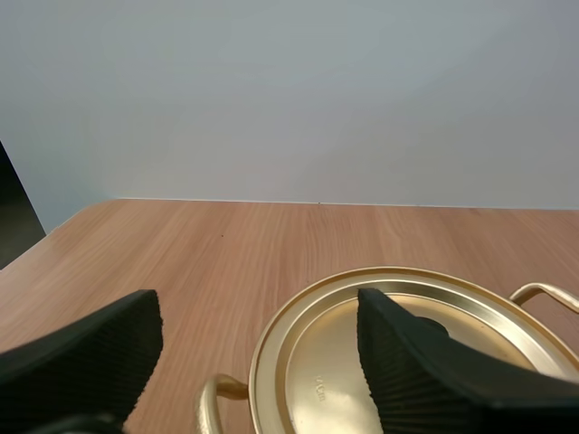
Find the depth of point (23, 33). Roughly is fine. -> Approx. 16 inches
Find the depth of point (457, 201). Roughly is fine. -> Approx. 19 inches
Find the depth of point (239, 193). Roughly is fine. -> Approx. 20 inches
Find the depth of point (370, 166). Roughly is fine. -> Approx. 18 inches
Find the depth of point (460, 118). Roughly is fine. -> Approx. 17 inches
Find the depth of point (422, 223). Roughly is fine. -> Approx. 18 inches
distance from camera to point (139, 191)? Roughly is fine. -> Approx. 20 inches
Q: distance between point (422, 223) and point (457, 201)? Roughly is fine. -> Approx. 3 inches
